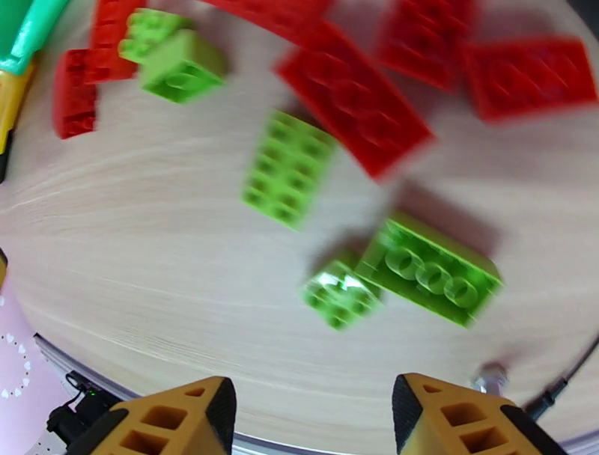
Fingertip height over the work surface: 3 inches
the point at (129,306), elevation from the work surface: 0 inches
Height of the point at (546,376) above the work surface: 0 inches
